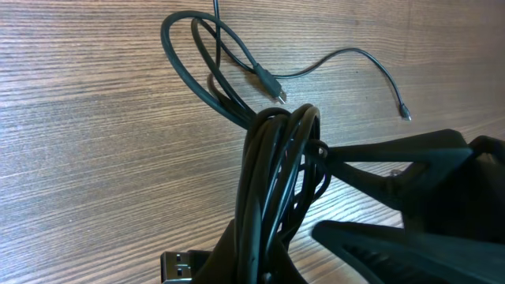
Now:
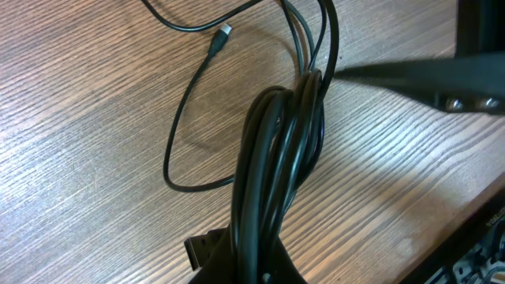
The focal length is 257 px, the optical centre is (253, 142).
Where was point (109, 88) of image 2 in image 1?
[98, 85]
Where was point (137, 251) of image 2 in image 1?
[52, 255]
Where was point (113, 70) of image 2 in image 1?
[110, 71]
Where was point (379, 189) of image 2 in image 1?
[302, 255]
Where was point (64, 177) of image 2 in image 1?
[5, 155]
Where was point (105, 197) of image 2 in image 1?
[43, 189]
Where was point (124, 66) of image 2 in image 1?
[122, 71]
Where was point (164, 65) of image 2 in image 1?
[160, 84]
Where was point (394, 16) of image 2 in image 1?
[357, 116]
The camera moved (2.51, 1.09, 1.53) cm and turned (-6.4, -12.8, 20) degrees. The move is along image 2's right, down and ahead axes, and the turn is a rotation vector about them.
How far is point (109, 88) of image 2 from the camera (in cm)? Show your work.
In image 1: (98, 85)
Lens distortion: small
Without the rotation = (98, 85) rotated by (6.4, 12.8, -20) degrees = (152, 105)
Disparity in x = 152 - 109 = 43 px
Pixels from centre = 152 - 253 = -101 px
Depth = (focal length * move right - pixels from centre * move ahead) / disparity = (257 * 2.51 - (-101) * 1.53) / 43 = (645.07 - (-154.53)) / 43 = 799.6 / 43 = 18.6 cm
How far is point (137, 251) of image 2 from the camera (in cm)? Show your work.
In image 1: (52, 255)
Lens distortion: small
Without the rotation = (52, 255) rotated by (6.4, 12.8, -20) degrees = (174, 255)
Disparity in x = 174 - 137 = 37 px
Pixels from centre = 174 - 253 = -79 px
Depth = (focal length * move right - pixels from centre * move ahead) / disparity = (257 * 2.51 - (-79) * 1.53) / 37 = (645.07 - (-120.87)) / 37 = 765.94 / 37 = 20.7 cm
